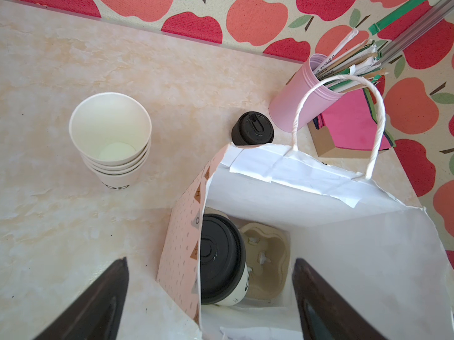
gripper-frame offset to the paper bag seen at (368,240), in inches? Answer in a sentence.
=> In the end effector's frame, the offset from the fingertips to the paper bag seen at (368,240) is 7.2 in right, 4.3 in down and 4.3 in forward.
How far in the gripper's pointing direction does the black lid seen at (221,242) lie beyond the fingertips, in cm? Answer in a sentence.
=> The along-axis distance from the fingertips to the black lid seen at (221,242) works out to 9.0 cm.
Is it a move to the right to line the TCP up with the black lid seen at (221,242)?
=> Yep.
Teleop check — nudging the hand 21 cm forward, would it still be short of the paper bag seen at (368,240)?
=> Nope.
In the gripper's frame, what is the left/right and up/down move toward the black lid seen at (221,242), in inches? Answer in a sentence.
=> The sideways and vertical offset from the gripper's axis to the black lid seen at (221,242) is 0.5 in right and 3.6 in down.
